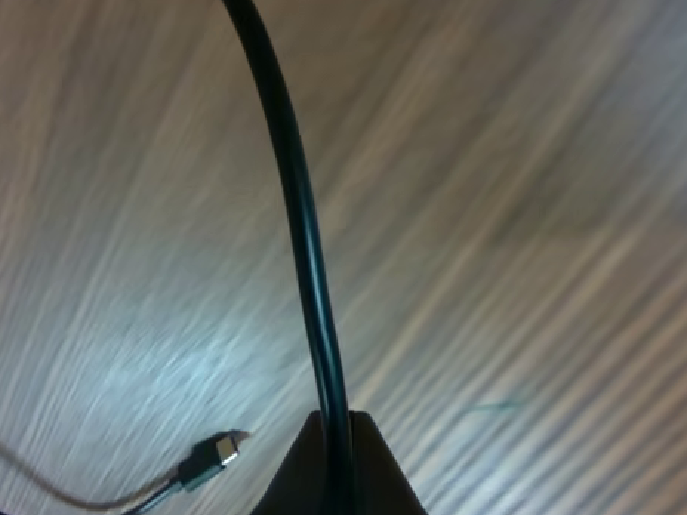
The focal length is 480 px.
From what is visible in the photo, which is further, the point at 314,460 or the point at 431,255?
the point at 431,255

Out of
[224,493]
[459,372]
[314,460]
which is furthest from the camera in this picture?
[224,493]

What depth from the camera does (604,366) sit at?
0.14 m

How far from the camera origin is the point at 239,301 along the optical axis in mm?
149

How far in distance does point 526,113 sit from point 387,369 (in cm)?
8.3

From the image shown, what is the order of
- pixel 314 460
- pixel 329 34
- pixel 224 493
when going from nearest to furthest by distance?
pixel 314 460 < pixel 329 34 < pixel 224 493

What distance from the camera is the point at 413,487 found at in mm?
161

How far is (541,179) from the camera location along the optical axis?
0.411 feet

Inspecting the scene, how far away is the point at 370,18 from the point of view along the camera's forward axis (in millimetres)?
119

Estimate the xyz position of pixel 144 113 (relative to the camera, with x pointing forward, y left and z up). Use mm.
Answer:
(135, 56, 41)

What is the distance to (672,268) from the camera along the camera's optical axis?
0.418 feet

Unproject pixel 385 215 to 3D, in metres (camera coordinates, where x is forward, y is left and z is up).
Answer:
(0.134, -0.012, 0.012)

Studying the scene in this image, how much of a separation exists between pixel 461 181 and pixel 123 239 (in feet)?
0.34

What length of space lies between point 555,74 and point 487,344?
2.95 inches

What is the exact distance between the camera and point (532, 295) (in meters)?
0.14

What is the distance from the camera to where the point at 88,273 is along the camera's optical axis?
15.3 cm

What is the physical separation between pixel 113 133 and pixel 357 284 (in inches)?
3.28

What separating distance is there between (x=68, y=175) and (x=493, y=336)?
13.6cm

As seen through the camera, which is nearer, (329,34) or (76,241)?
(329,34)

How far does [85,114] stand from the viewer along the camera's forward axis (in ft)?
0.45

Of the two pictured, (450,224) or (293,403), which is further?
(293,403)

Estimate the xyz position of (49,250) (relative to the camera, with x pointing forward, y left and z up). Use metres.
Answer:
(0.153, 0.094, 0.002)

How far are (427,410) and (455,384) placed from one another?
13 mm
